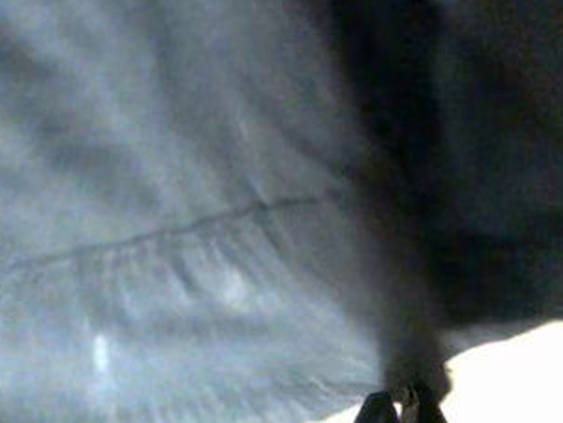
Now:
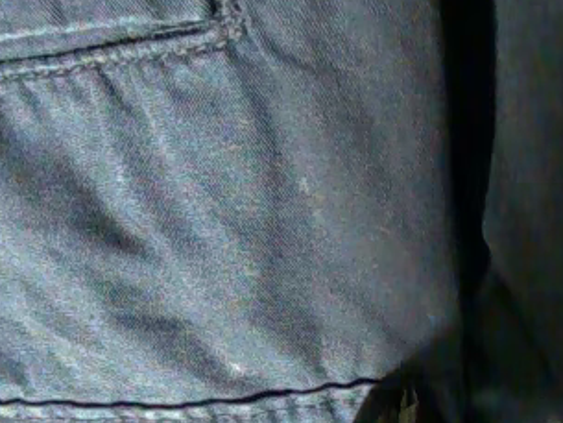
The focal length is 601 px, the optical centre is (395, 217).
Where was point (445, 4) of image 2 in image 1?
out of view
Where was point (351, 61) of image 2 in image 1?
out of view
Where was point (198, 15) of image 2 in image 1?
out of view
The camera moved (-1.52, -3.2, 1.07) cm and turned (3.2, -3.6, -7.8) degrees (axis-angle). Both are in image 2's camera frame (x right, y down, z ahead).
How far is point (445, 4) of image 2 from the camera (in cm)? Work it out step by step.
Same point in image 1: out of view, so can't triangulate
Estimated depth: about 8.7 cm
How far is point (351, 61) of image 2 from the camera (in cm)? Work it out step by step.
Same point in image 1: out of view, so can't triangulate
Estimated depth: about 9.1 cm
